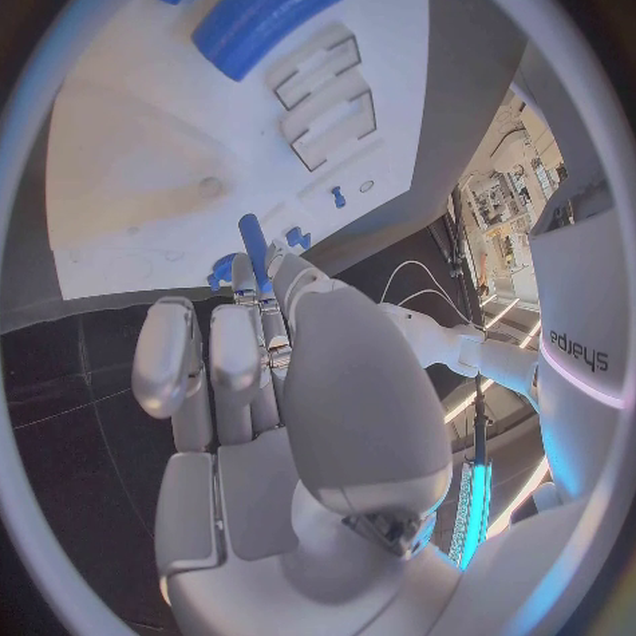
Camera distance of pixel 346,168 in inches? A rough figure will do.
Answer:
7
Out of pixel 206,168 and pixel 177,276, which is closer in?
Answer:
pixel 206,168
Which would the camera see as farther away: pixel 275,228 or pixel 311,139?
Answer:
pixel 275,228
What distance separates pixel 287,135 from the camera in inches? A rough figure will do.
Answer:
4
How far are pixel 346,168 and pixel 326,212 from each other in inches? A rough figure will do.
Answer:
3
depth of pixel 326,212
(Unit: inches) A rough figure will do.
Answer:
10
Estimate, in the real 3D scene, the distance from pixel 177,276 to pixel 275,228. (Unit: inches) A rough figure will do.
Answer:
6
